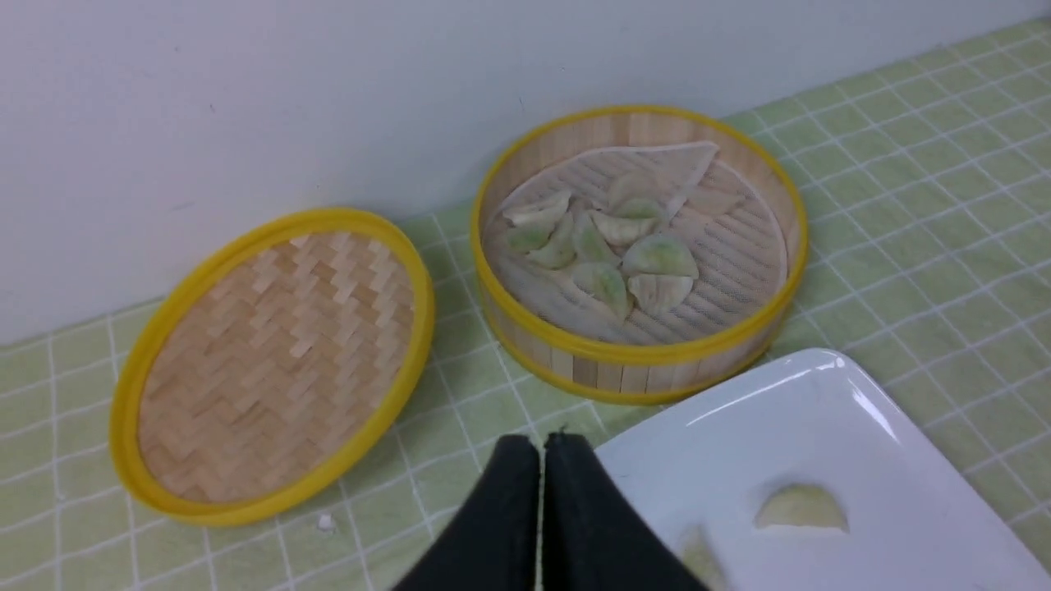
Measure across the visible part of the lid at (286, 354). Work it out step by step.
Real span ≈ 25.7 cm
Endpoints: (140, 501), (405, 236)
Apparent span = √((405 − 140)² + (501 − 236)²) = 375 px
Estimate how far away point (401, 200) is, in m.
0.66
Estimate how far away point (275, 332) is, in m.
0.59
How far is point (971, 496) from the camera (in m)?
0.48
